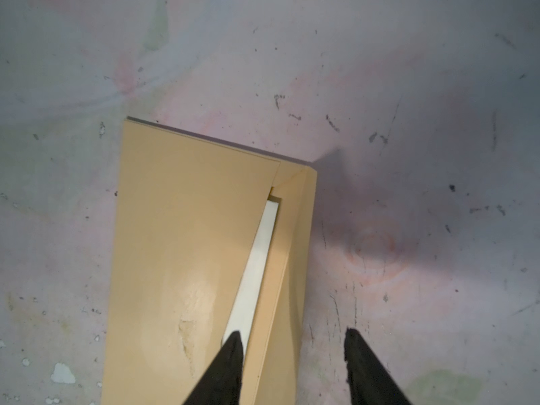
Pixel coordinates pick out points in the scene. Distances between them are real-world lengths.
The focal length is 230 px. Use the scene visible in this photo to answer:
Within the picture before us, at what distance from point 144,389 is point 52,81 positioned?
19.6cm

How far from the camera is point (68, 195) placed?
0.161 m

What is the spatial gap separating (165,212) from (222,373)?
0.324ft

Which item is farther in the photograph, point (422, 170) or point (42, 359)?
point (42, 359)

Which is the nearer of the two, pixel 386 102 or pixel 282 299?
pixel 386 102

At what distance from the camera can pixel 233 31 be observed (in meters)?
0.126

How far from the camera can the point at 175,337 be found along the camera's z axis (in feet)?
0.506

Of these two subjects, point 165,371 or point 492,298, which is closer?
point 492,298

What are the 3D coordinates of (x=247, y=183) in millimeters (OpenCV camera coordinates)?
(-12, -10, 132)

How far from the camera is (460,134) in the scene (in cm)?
10.7

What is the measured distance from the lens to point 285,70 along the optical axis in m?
0.122

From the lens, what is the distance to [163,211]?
14.6 centimetres

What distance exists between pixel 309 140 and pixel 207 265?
3.65 inches

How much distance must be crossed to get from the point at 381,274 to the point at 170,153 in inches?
5.45

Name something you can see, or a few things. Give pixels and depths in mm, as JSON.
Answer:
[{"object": "beige paper letter", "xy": [256, 270], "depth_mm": 136}]

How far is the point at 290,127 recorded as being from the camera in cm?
12.5

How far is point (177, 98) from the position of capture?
0.450 ft

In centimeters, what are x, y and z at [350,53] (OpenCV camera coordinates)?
(4.1, -7.0, 11.4)
